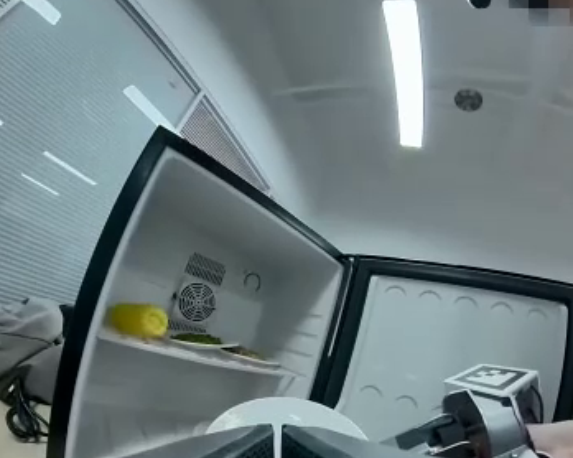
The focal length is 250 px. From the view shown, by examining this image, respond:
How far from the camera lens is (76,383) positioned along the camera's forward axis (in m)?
0.17

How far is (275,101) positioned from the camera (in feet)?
8.12

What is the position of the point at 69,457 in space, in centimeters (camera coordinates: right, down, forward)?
(-24.5, 23.2, 14.0)

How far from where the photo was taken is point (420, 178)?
9.849 ft

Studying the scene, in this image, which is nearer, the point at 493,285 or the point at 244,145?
the point at 493,285

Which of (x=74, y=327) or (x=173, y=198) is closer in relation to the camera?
(x=74, y=327)

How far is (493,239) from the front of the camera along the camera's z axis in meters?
2.30

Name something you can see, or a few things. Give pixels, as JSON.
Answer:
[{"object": "plate", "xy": [282, 419]}]

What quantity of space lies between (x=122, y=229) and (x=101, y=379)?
312 millimetres

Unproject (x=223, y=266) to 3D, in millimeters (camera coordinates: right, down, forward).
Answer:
(-141, 79, 541)

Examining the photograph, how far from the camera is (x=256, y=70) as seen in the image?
217.9cm

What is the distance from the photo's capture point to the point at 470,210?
2547 millimetres

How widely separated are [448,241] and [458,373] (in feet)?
8.79

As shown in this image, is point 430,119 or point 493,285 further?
point 430,119

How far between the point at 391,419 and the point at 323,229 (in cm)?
302.1

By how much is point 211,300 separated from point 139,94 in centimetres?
134.9

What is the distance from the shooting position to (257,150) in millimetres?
2313

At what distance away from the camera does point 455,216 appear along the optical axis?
2.59 meters
